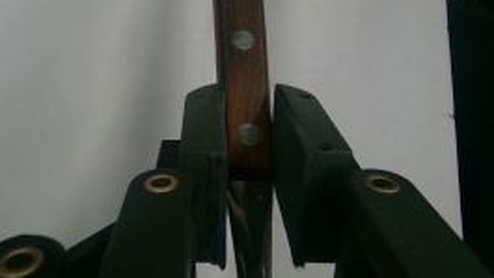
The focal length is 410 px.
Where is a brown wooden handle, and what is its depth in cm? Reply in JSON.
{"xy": [241, 56], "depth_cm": 9.5}
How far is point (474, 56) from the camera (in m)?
0.289
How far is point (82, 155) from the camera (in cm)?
15.3
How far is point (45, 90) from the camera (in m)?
0.162
